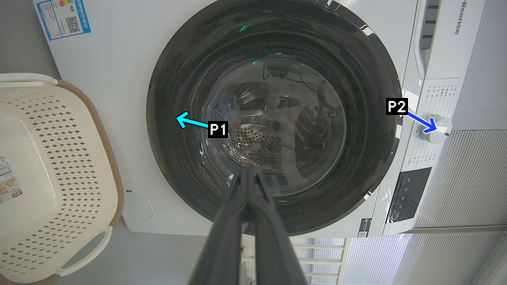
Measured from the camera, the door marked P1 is 0.350 meters away.
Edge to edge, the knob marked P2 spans 0.047 meters.
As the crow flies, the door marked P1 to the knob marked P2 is 0.469 meters.
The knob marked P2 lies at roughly 0.343 meters from the camera.
